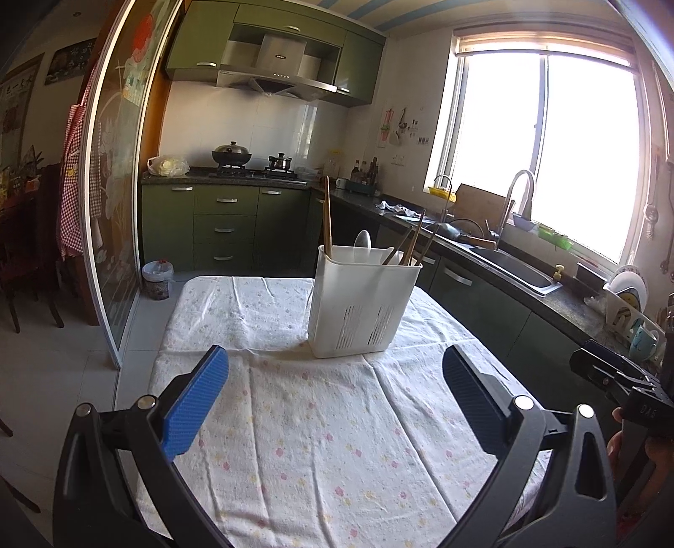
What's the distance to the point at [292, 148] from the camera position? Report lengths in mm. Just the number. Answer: 2255
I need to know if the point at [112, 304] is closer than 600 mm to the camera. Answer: nope
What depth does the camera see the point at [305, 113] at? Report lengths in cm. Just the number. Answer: 214.6
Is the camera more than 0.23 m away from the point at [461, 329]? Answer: yep
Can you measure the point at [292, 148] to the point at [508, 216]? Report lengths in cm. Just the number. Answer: 195.2
